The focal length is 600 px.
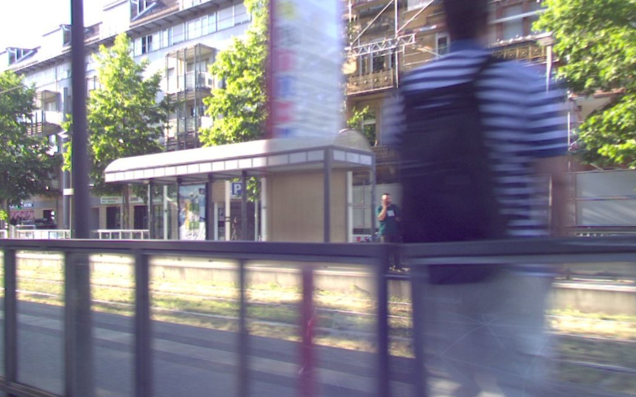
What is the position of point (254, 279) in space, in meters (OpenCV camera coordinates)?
(-1.44, 1.77, 13.41)

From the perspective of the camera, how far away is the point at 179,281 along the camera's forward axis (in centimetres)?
1481

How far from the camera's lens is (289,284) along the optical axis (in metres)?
12.8

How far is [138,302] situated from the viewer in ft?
33.2

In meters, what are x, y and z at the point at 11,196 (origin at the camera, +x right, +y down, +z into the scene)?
(-23.77, -0.19, 44.41)

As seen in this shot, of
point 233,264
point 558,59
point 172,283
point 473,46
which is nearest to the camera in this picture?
point 558,59

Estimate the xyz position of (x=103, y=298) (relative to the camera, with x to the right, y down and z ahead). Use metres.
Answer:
(-4.03, 1.83, 10.89)

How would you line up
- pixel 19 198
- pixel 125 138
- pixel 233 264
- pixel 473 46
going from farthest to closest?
pixel 19 198 > pixel 125 138 > pixel 233 264 > pixel 473 46

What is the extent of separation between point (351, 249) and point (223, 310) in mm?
7853

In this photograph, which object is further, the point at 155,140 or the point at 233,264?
the point at 155,140

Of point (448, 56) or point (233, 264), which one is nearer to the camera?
point (448, 56)

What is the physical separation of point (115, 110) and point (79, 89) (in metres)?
35.9

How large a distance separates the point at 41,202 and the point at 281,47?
174ft

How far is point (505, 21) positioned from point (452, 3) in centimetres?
21

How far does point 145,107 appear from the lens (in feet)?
119

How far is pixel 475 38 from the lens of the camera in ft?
6.59

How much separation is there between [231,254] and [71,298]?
6.72 meters

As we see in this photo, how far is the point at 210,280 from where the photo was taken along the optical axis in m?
14.2

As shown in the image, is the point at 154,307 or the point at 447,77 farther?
the point at 154,307

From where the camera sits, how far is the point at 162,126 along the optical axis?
40.9 meters

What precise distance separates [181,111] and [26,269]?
19.1 metres

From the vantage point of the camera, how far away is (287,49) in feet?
7.46

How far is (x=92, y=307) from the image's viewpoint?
31.9ft
